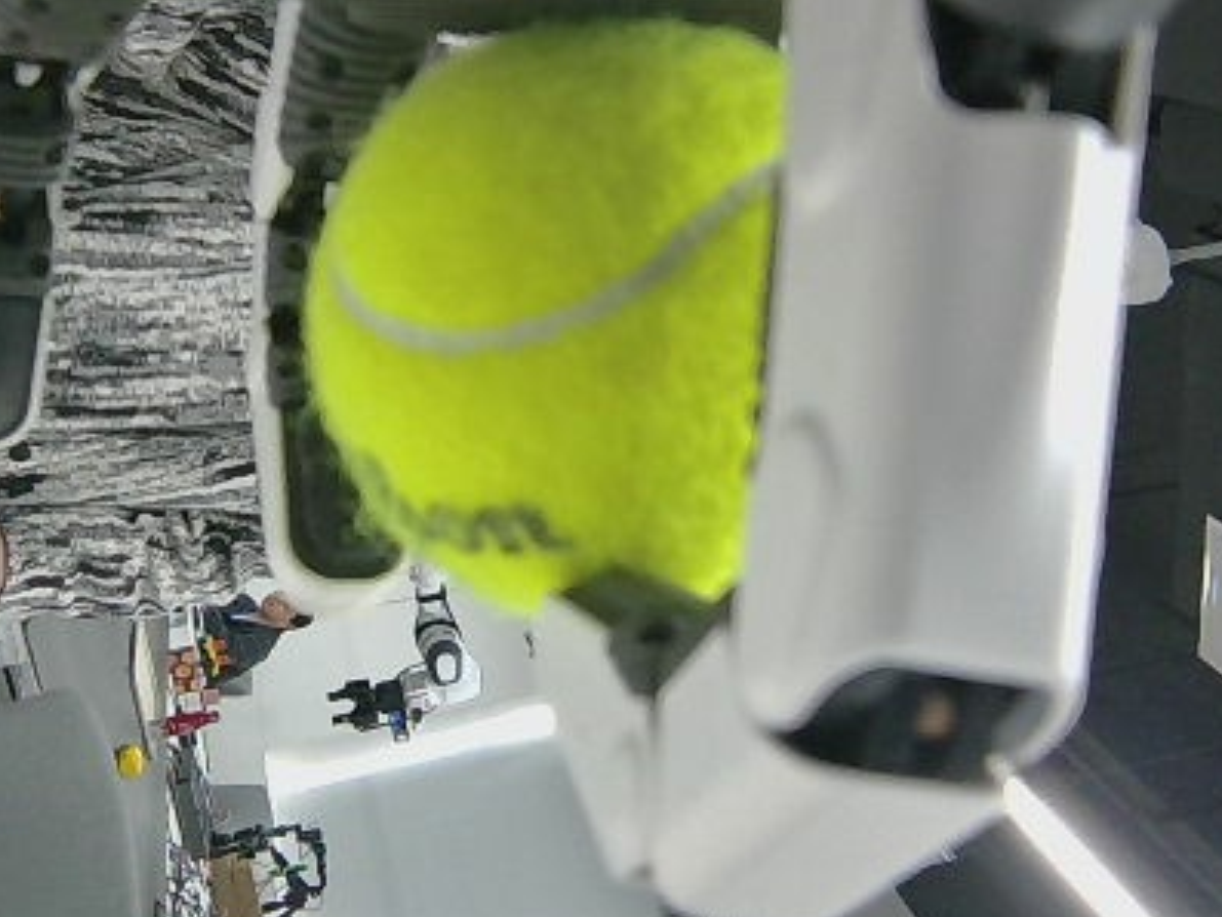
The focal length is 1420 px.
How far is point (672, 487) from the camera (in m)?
0.106
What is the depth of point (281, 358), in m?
0.191
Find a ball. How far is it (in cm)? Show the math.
Position in the image: (555, 309)
Edge pixels: (510, 611), (562, 25)
Apparent size = √((562 - 510)² + (611 - 25)²) = 588 px
True size ≈ 4.6 cm
Depth = focal length · true size / apparent size = 1420 · 4.6 / 588 = 11.1 cm
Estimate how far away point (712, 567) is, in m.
0.108
